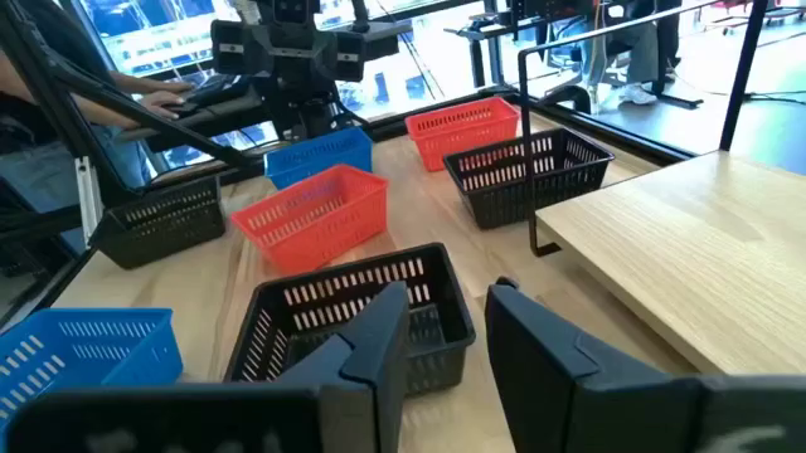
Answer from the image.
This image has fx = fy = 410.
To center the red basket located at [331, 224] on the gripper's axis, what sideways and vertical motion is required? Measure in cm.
Left: 9.1 centimetres and down: 8.8 centimetres
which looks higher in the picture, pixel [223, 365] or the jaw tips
The jaw tips
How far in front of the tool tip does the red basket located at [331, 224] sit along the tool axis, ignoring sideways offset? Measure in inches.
Approximately 11.8 inches
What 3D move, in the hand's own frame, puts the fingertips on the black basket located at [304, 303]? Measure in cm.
Left: 9.8 centimetres, down: 12.0 centimetres and forward: 19.6 centimetres
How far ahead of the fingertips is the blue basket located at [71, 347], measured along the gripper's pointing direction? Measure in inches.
Approximately 8.2 inches
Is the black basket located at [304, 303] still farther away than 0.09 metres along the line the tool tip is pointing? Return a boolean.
True
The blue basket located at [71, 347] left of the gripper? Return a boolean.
True
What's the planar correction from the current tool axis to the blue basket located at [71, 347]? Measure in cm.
Left: 31.8 centimetres and down: 17.4 centimetres
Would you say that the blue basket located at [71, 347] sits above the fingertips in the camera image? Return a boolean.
False
